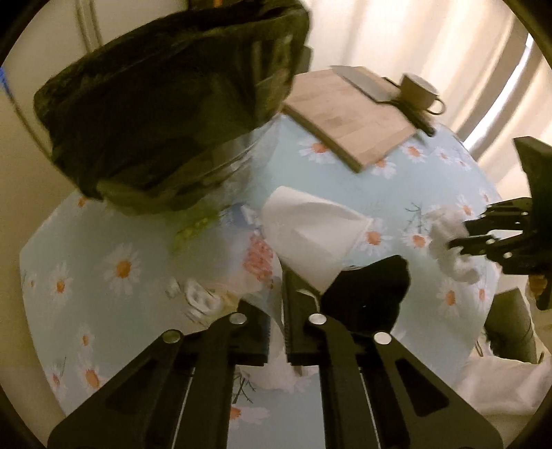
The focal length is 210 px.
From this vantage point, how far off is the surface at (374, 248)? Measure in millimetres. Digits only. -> 231
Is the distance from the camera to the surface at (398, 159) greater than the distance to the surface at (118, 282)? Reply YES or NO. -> YES
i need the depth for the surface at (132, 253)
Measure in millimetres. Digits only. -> 204
